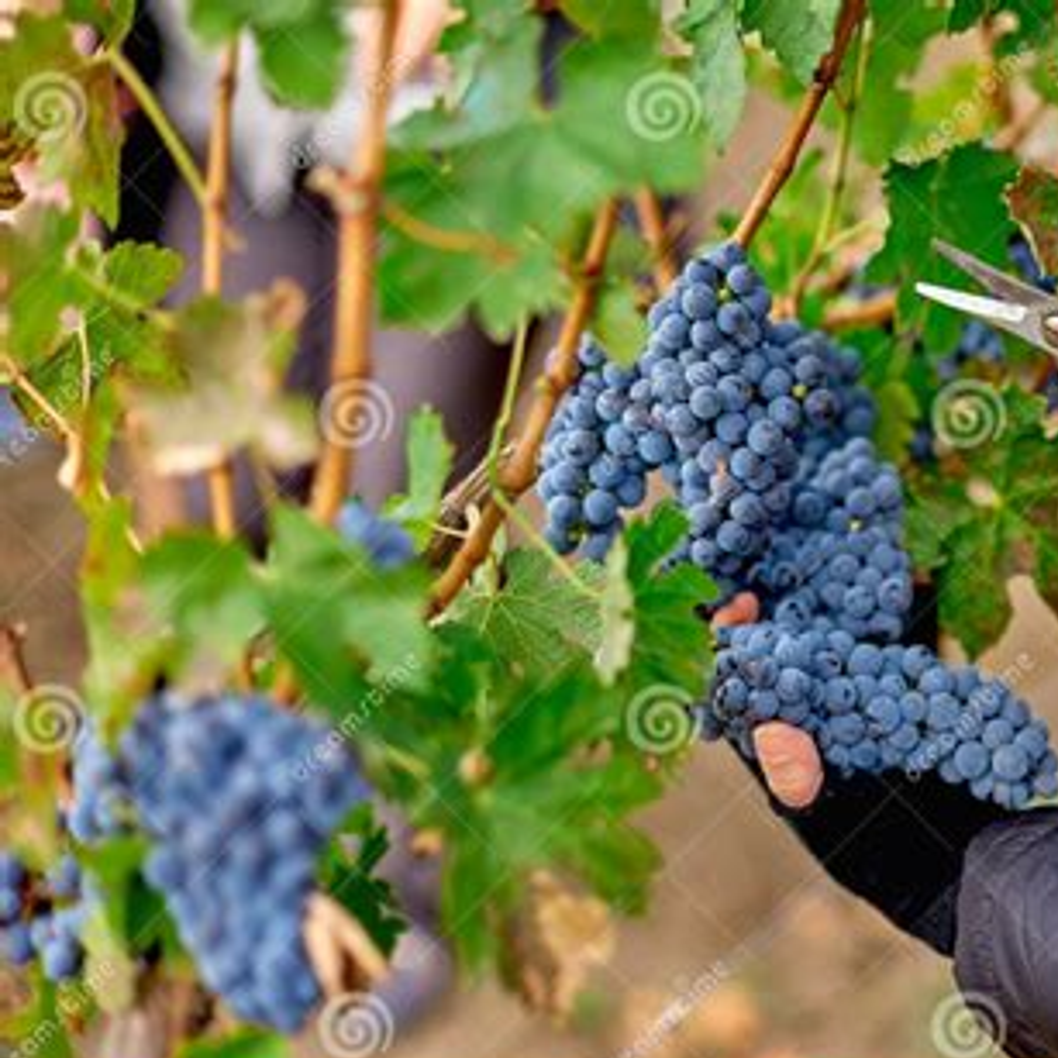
Input: What's the depth to the bunch of blue grapes at pixel (784, 535)? Report lengths in centimetres. Tell me briefly.
Output: Maybe 133 centimeters.
Input: Tell me the actual length of the bunch of blue grapes at pixel (784, 535). Report lengths in centimetres. Tell me briefly.
Output: It measures roughly 22 centimeters.
Input: How much is the width of the bunch of blue grapes at pixel (784, 535)? Report lengths in centimetres. Tell me briefly.
Output: Around 11 centimeters, I'd say.
Input: The bunch of blue grapes at pixel (784, 535) and the green vine leaf at pixel (1011, 522): distance? Report lengths in centimetres. Tell me briefly.
Output: roughly 18 centimeters
